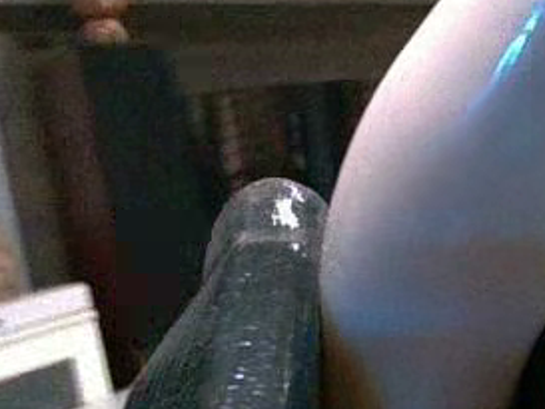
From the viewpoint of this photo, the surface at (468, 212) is 6.0 cm away.
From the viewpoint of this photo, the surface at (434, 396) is 6.8 cm away.
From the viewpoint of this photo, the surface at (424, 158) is 6.1 cm away.
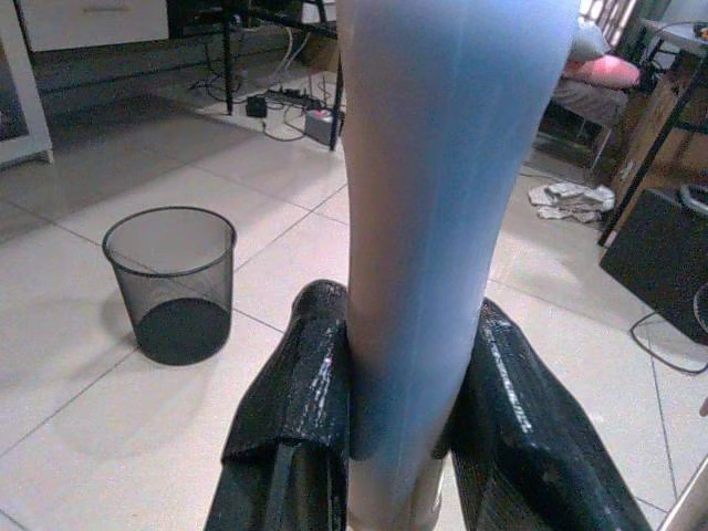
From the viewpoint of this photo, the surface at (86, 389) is 81.4 cm away.
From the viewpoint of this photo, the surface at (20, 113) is 127.8 cm away.
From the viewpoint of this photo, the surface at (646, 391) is 102.6 cm away.
